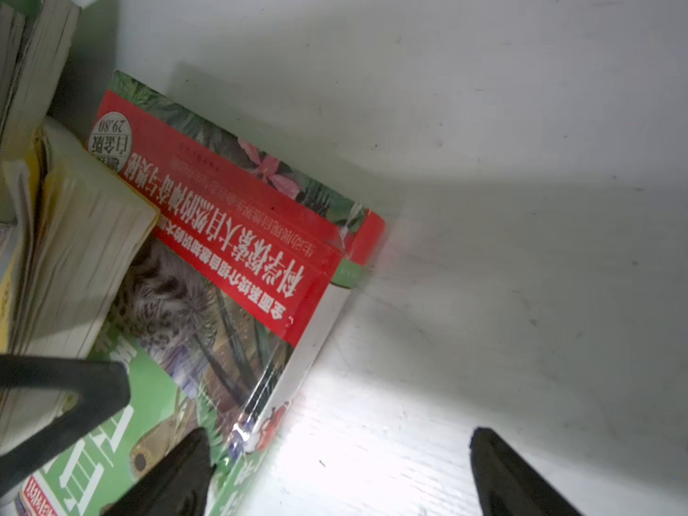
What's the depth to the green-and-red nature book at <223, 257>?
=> approximately 14.7 centimeters
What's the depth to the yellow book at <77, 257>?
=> approximately 14.0 centimeters
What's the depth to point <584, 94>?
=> approximately 13.2 centimeters
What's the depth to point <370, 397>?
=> approximately 14.9 centimeters
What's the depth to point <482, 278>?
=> approximately 13.8 centimeters
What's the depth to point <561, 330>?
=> approximately 12.8 centimeters
